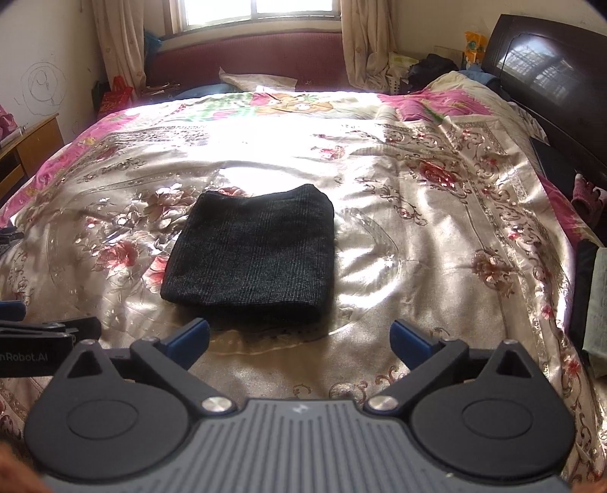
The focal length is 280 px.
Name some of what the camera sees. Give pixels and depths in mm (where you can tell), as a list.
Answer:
- maroon sofa [250, 57]: 1695 mm
- dark wooden headboard [549, 76]

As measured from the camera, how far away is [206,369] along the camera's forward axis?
0.28m

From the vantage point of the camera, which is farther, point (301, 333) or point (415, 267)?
point (415, 267)

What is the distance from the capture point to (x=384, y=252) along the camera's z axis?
0.41m

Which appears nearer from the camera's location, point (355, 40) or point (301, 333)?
point (301, 333)

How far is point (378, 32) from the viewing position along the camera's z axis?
1474mm

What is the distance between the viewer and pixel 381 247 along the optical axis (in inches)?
16.19

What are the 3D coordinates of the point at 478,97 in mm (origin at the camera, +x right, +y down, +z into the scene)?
(583, -517, 677)

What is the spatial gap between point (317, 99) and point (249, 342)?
0.97 metres

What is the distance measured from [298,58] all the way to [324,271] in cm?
198.6

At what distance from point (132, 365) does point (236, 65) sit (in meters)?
2.24

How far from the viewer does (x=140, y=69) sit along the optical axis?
1.64 m

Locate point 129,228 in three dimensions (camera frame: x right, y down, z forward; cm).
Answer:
(-31.2, -5.0, 45.0)

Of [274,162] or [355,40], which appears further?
[355,40]

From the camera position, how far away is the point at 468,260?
0.38m

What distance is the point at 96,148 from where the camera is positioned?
30.29 inches

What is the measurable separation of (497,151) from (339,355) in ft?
2.05

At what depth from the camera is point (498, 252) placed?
386 millimetres
